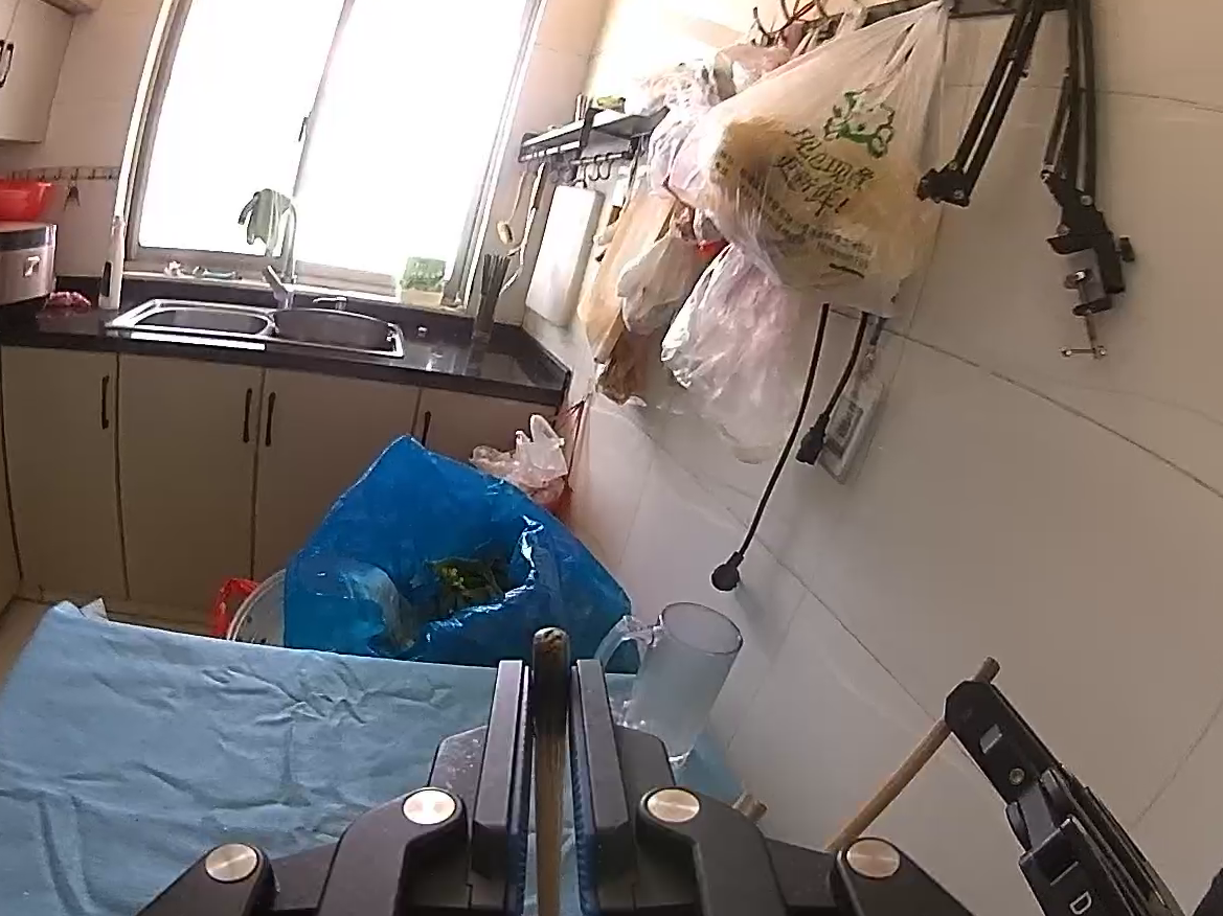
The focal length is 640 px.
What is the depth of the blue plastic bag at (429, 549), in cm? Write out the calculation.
Actual size ≈ 40.1 cm
Edge pixels: (310, 538), (602, 567)
Size in the image = √((602 - 310)² + (567 - 538)²) = 293 px
Depth = focal length × actual size / size in the image = 640 × 40.1 / 293 = 87.6 cm
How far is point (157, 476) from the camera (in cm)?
135.7
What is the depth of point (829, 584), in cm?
66.1
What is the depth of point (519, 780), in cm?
8.5
